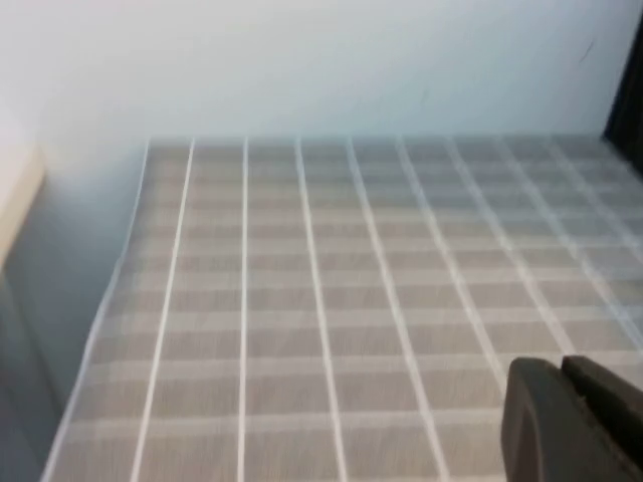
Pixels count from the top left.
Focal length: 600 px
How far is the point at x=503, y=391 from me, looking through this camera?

34 cm

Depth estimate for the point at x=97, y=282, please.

69 cm

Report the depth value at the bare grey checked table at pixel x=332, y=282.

42 cm

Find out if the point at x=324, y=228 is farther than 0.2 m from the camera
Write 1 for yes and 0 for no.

1

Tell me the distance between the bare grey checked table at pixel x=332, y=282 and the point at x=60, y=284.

40 cm

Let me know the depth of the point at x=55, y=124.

58 cm

